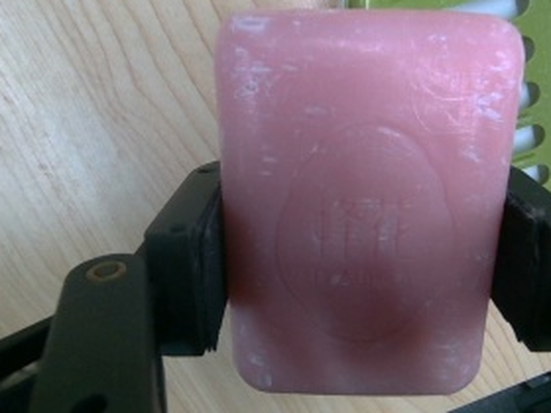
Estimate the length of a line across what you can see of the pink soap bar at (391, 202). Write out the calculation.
Actual size ≈ 5.1 cm
Opposite edges: (225, 202), (502, 202)
Size in pixels = 502 − 225 = 277 px
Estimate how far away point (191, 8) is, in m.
0.152
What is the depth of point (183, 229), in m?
0.070
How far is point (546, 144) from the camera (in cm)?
17.3
